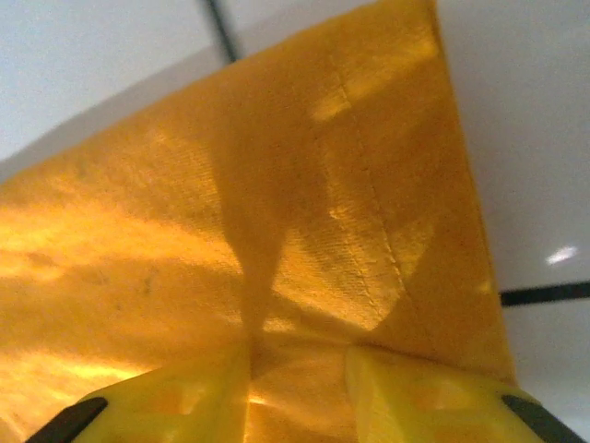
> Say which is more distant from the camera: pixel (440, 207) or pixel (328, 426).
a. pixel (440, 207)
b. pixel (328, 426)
b
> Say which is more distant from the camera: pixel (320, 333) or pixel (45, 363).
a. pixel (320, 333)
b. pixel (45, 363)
b
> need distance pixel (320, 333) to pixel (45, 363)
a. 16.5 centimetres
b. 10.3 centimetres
b
